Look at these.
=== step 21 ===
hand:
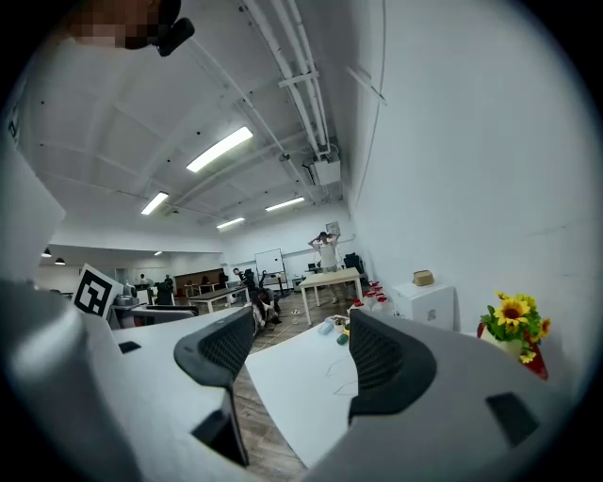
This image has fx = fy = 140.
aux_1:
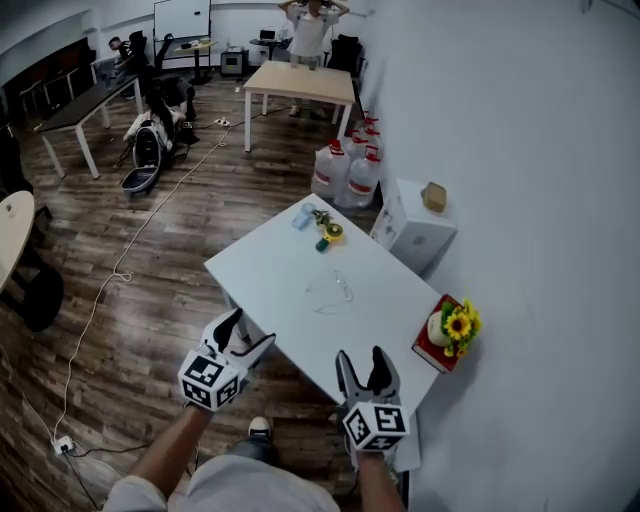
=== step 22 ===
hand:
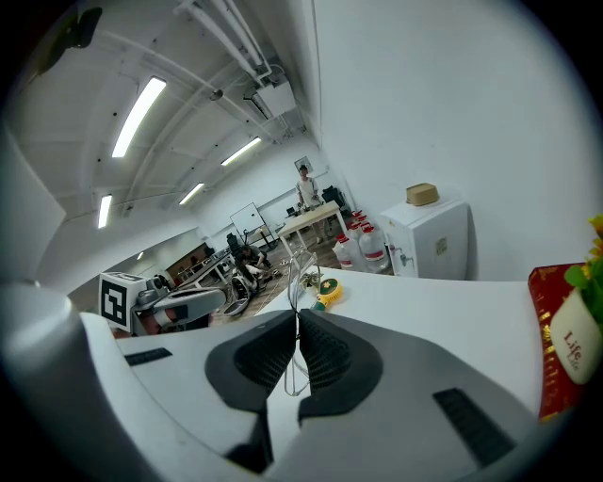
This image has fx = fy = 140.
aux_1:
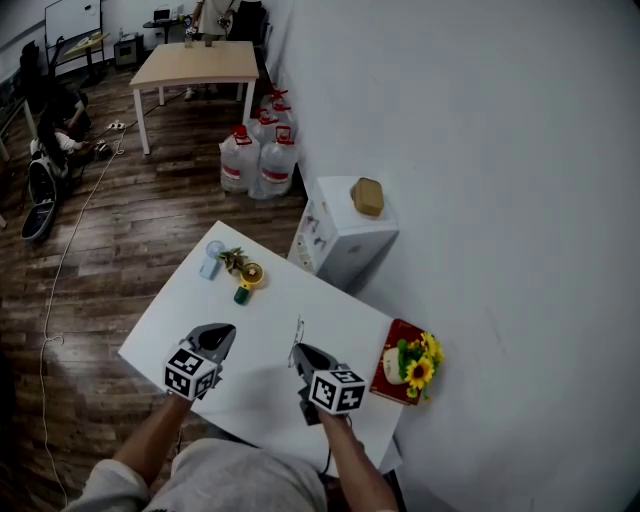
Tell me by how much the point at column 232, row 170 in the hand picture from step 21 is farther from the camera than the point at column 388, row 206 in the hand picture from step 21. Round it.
1.8m.

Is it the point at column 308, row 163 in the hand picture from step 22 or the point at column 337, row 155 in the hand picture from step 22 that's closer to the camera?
The point at column 337, row 155 in the hand picture from step 22.

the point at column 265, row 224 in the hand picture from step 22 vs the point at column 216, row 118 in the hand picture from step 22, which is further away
The point at column 265, row 224 in the hand picture from step 22.

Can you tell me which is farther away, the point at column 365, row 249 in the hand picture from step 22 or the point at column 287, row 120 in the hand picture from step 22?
The point at column 287, row 120 in the hand picture from step 22.

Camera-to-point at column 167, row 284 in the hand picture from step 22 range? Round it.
4.2m.

